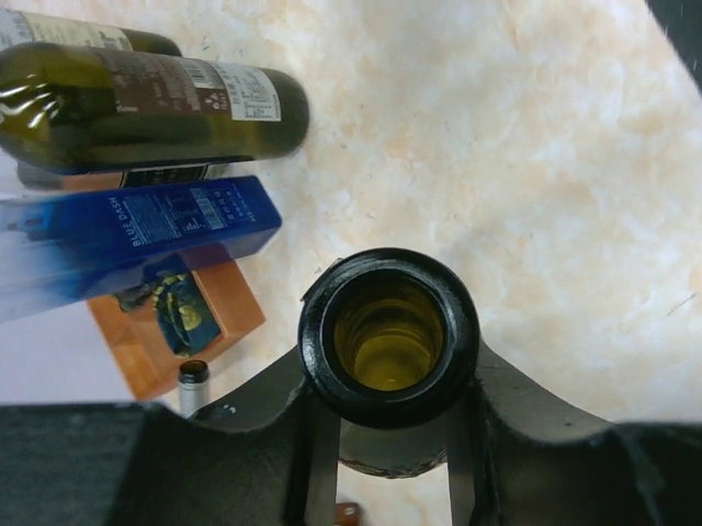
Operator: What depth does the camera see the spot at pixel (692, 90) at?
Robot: Approximately 23.3 centimeters.
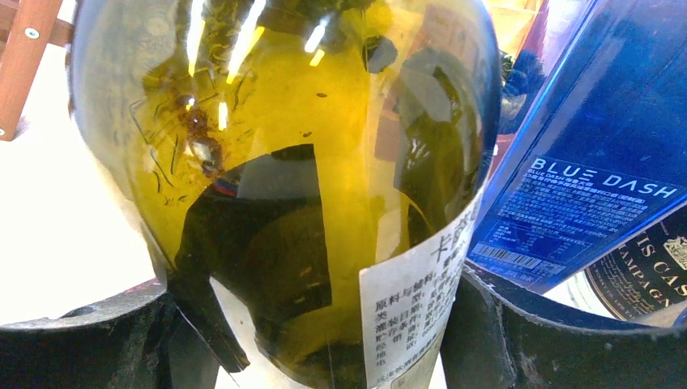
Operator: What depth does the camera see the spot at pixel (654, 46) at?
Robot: Approximately 7.8 centimeters.
